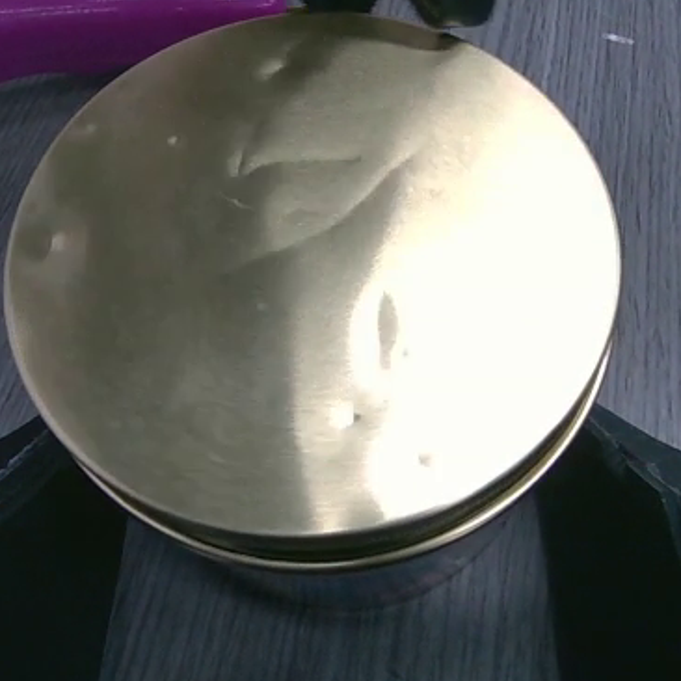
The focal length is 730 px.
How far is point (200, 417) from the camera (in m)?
0.08
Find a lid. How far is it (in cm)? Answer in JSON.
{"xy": [313, 252], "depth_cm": 9.3}
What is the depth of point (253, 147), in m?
0.10
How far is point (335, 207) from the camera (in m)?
0.10
